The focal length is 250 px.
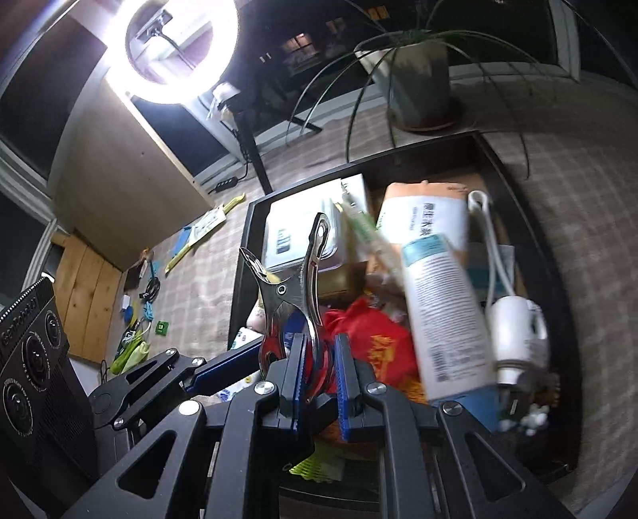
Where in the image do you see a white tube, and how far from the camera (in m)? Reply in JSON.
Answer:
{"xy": [443, 304], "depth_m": 0.138}

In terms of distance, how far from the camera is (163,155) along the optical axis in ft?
1.197

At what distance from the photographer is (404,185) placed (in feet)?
0.730

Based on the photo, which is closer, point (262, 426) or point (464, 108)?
point (262, 426)

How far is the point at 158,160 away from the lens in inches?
14.65

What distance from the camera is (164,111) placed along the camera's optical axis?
347mm

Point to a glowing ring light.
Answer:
(176,48)

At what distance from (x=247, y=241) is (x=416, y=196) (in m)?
0.205

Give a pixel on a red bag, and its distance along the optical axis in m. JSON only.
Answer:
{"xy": [375, 339], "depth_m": 0.150}

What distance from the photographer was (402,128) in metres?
0.321

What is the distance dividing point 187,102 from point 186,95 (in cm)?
10.2

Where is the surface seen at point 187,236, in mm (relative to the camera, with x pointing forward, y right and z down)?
(488, -299, -88)

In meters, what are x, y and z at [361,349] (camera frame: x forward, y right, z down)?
(0.148, 0.026, 0.046)

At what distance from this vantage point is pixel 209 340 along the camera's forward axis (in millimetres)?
329

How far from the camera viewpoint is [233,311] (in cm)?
26.0

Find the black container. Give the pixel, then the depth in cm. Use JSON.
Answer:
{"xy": [238, 304], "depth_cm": 26.3}

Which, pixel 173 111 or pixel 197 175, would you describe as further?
pixel 197 175

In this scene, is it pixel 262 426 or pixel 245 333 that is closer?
pixel 262 426

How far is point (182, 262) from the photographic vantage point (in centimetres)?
46.2

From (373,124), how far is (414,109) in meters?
0.100

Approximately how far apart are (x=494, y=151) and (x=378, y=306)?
212mm
